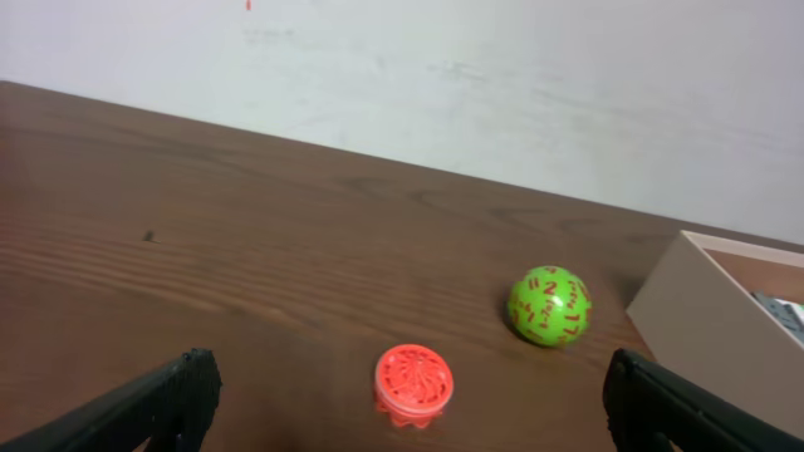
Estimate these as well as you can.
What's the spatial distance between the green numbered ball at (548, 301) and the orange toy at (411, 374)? 124 millimetres
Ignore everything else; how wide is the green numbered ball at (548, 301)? 63 millimetres
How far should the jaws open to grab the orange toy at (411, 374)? 51 millimetres
